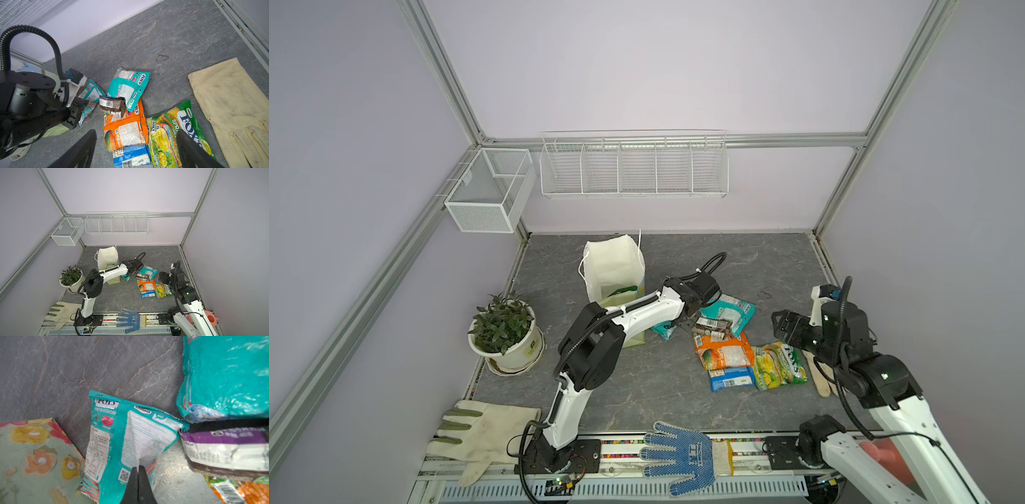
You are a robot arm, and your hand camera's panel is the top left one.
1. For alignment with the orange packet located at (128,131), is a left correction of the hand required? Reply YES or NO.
YES.
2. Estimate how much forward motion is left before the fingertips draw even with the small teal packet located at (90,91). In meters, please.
About 0.271 meters.
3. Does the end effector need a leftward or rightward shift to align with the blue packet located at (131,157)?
Left.
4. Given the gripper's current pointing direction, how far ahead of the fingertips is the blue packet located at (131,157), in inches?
About 3.4 inches.
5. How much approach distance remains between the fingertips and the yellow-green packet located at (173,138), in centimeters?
About 8.6 centimeters.
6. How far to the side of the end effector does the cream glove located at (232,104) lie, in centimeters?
24.0 centimeters to the right.
